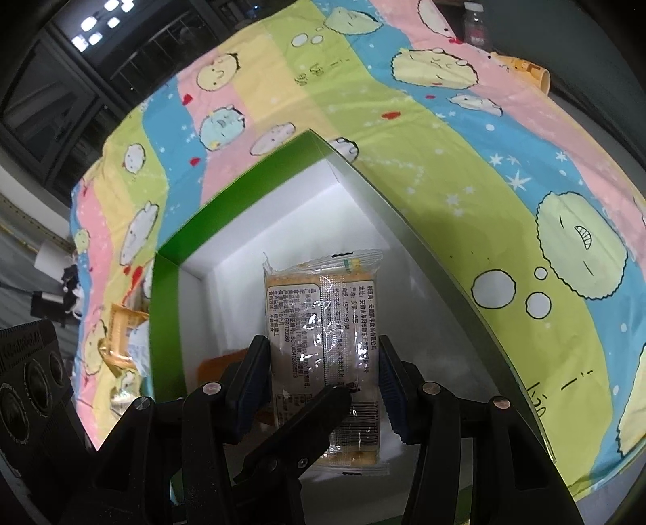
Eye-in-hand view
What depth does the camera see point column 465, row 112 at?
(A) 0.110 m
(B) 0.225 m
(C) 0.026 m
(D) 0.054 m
(B)
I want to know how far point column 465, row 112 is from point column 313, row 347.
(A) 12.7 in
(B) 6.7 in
(A)
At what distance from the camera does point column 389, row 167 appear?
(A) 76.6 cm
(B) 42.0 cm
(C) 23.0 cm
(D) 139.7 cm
(C)
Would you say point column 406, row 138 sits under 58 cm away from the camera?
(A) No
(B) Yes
(B)
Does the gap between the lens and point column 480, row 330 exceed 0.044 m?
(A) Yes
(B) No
(A)
